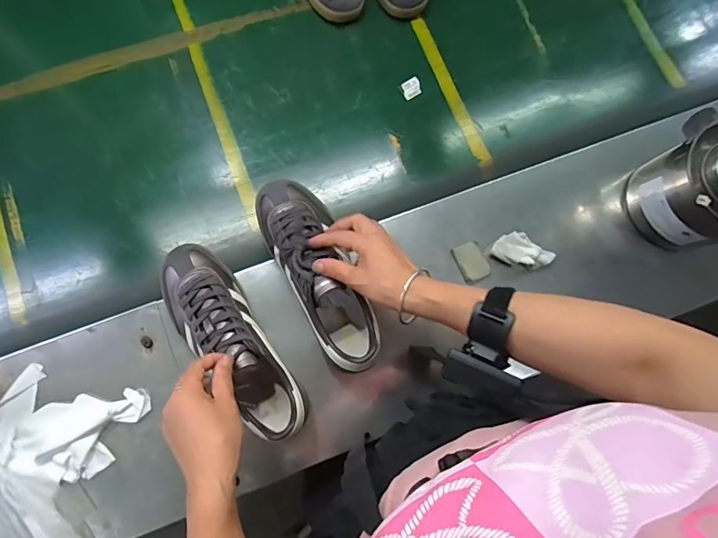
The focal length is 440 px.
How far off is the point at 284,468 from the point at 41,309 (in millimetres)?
403

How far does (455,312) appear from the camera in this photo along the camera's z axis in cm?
42.5

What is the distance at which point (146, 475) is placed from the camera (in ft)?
1.76

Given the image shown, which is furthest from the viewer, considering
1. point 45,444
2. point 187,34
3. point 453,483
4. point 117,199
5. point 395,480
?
point 187,34

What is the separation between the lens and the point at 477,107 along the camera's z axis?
29.39 inches

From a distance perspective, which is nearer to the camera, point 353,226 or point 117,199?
point 353,226

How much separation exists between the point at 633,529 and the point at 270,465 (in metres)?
0.45

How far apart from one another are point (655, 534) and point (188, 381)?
34.4 cm

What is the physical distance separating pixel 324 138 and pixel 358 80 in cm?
11.7

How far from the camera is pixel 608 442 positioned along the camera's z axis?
247mm

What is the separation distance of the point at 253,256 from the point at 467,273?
0.30m

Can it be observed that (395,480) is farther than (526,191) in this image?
No

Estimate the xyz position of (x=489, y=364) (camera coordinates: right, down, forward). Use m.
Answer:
(0.120, 0.088, 0.422)

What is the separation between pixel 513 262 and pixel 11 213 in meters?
0.72

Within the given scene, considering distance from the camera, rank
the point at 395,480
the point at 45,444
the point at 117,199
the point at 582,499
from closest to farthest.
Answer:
the point at 582,499, the point at 395,480, the point at 45,444, the point at 117,199

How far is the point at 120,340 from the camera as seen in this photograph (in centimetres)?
55.9

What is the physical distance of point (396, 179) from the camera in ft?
2.21

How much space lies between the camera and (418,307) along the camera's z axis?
43.8 centimetres

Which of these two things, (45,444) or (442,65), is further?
(442,65)

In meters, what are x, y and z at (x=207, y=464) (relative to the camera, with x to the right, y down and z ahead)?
(-0.125, 0.161, 0.354)

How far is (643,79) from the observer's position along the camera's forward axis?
32.19 inches

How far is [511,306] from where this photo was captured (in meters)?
0.41

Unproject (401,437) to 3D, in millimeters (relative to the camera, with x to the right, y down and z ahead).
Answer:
(43, 176, 466)
